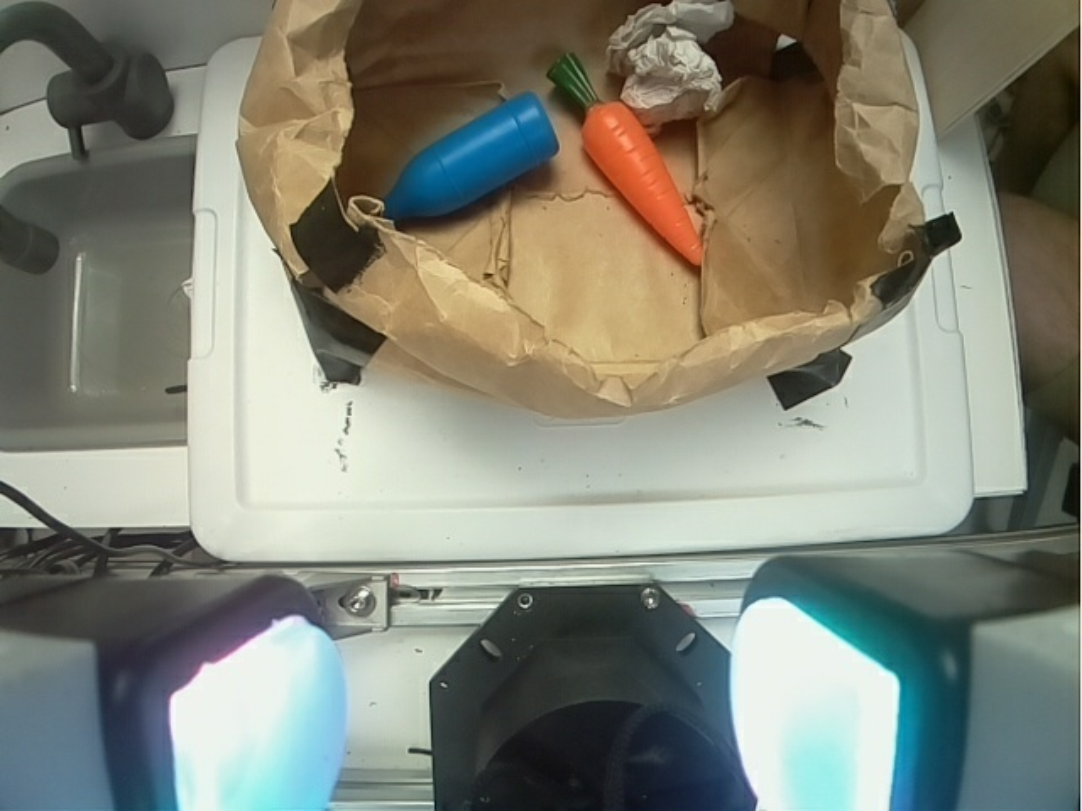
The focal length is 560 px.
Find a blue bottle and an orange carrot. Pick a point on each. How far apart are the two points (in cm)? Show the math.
Blue bottle: pixel (509, 142), depth ≈ 26.4 cm
Orange carrot: pixel (617, 144), depth ≈ 27.2 cm
Difference in the image plane ≈ 5.4 cm
Depth difference = 27.2 − 26.4 = 0.8 cm
Total distance = √(difference in the image plane² + depth difference²) = √(5.4² + 0.8²) = 5.5 cm
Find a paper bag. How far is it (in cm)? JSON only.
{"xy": [795, 212], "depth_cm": 28.8}
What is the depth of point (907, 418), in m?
0.288
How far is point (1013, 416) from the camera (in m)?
0.292
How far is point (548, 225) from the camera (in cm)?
29.4
